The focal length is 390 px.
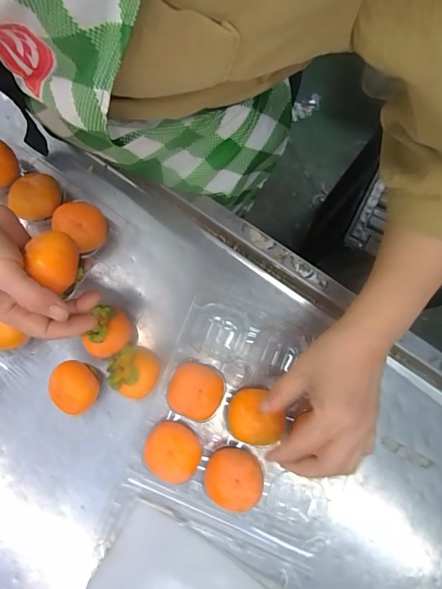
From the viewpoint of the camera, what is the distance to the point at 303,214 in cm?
130.0

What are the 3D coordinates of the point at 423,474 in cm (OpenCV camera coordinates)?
(20.5, 18.5, 41.9)

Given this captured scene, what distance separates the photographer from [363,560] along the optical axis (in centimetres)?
40.0

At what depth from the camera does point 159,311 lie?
43.1 centimetres

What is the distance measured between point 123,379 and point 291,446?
0.164 metres

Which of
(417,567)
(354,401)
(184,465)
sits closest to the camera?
(354,401)

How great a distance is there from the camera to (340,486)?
40.6 cm

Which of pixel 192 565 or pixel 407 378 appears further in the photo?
pixel 407 378

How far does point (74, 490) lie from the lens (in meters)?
0.386

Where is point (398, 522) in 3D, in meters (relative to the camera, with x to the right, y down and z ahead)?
(0.175, 0.228, 0.406)

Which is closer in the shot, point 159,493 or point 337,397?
point 337,397

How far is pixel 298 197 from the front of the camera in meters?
1.319

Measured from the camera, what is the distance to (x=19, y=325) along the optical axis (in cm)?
30.5

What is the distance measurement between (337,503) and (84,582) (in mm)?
262

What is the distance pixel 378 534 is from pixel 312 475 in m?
0.146

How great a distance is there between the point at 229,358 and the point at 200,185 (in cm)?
18.6

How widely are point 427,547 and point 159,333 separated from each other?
343mm

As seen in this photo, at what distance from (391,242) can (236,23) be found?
210 millimetres

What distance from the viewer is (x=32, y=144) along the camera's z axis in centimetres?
43.2

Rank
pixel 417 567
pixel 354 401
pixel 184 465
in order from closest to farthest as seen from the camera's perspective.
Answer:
pixel 354 401 → pixel 184 465 → pixel 417 567

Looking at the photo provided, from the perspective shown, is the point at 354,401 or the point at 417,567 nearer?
the point at 354,401

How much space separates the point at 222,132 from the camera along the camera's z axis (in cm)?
35.8

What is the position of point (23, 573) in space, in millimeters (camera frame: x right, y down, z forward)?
(-197, 278, 367)
